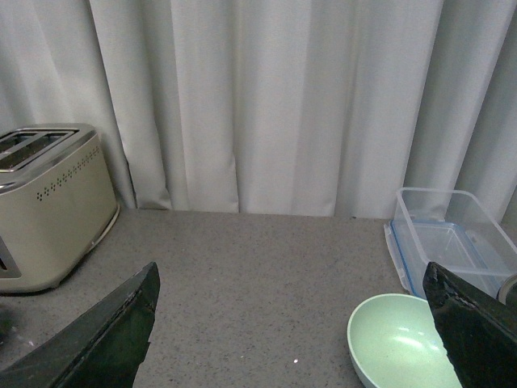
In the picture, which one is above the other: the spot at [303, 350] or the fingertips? the fingertips
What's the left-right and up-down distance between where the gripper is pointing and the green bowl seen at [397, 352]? 15.8cm right, 28.1cm down
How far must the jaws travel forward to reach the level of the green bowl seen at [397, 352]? 16.3cm
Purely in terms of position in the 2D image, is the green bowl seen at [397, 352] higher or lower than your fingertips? lower
